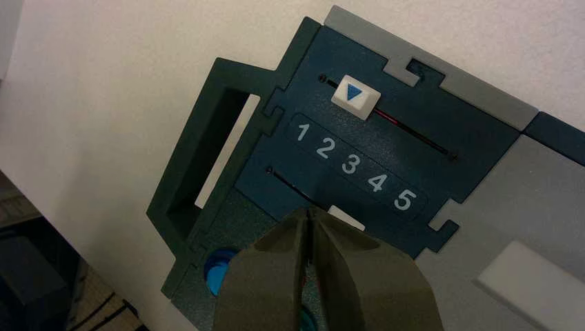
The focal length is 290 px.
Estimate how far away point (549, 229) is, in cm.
11.7
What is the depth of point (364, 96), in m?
0.123
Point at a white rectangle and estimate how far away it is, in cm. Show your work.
Location: (537, 287)
Edge pixels: (524, 314), (556, 265)
Apparent span = sqrt((556 - 524)^2 + (314 - 265)^2) = 59 px
Physical span ≈ 2.5 cm
Depth = focal length * physical span / apparent span = 290 * 2.5 / 59 = 12.3 cm
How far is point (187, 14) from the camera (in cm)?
27.1
